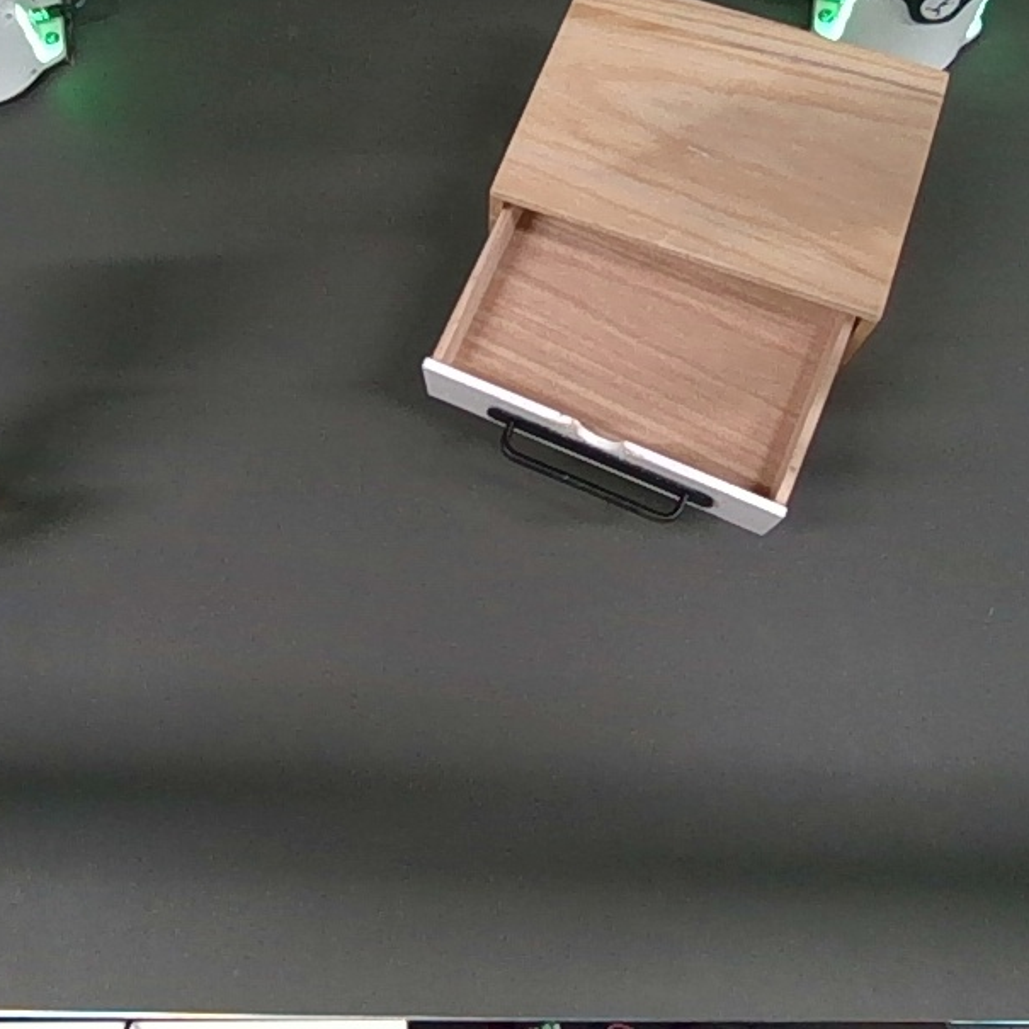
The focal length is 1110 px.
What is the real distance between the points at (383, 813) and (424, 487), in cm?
30.4
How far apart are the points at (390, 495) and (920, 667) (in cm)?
51.2
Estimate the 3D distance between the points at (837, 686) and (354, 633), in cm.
44.2
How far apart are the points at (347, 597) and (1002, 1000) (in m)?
0.64
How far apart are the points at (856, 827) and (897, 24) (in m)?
0.80
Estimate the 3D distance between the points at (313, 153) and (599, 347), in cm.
42.1
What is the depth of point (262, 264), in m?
1.18
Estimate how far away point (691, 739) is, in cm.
99.5
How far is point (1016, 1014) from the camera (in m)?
0.91
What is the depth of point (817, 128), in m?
0.96
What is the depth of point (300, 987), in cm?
93.9
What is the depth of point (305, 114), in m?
1.24
